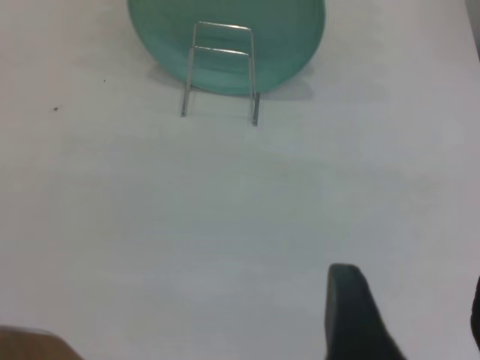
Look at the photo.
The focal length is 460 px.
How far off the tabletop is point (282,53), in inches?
2.5in
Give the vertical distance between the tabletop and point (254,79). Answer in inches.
1.1in
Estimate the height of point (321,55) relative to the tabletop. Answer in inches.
0.0in
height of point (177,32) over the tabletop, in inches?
2.6in
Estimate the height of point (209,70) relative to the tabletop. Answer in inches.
0.9in
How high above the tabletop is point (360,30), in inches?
0.0in
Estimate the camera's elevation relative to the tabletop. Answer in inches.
16.7in
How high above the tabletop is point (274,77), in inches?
1.3in
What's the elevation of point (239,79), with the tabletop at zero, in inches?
0.7in
